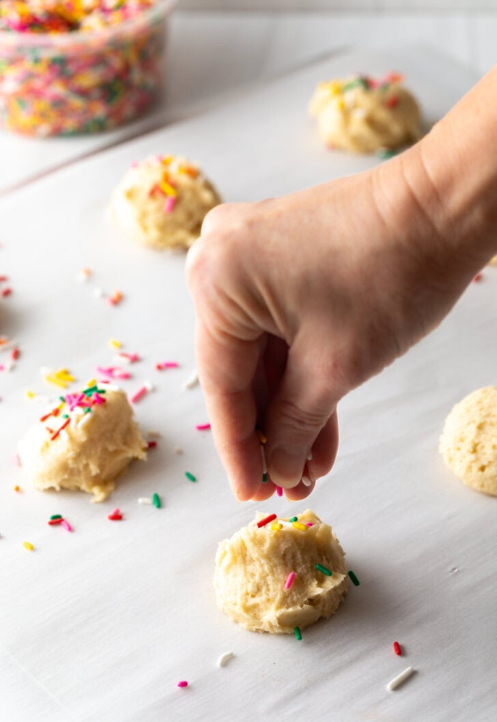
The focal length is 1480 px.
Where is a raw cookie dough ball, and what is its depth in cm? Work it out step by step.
Location: (270, 572)
Endpoints: (216, 589), (343, 558)
Span in the image = sqrt((343 - 216)^2 + (589 - 558)^2) = 131 px
Physical span ≈ 3.9 cm
Distance from the camera = focal length * physical span / span in the image = 1480 * 3.9 / 131 = 44.1 cm
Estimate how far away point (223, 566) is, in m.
0.447
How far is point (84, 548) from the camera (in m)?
0.466
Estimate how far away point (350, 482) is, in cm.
48.8
